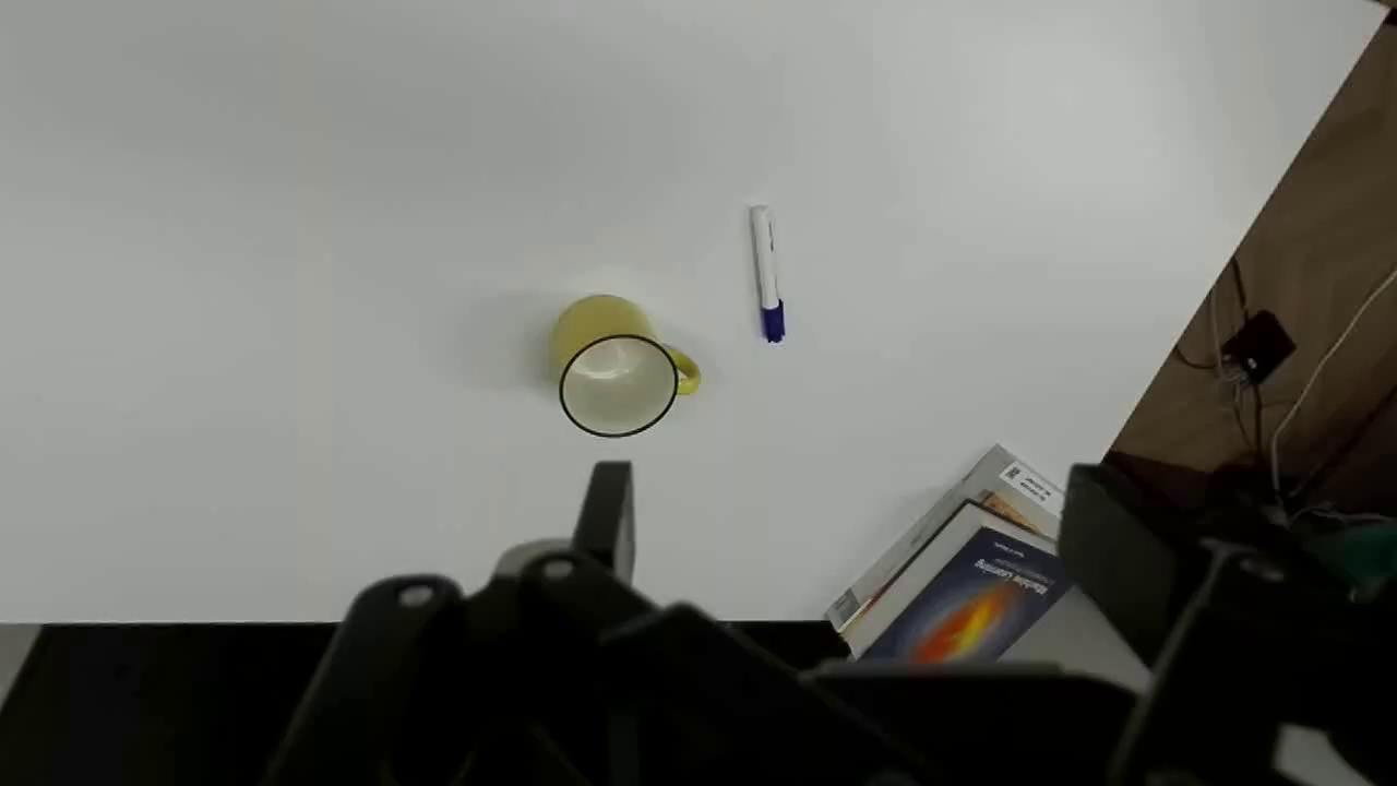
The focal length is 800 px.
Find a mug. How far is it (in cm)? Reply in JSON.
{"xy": [623, 372], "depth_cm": 72.1}
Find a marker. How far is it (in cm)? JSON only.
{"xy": [764, 241], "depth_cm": 69.7}
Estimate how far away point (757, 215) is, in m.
0.685
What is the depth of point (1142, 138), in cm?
74.9
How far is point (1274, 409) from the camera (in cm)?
231.3
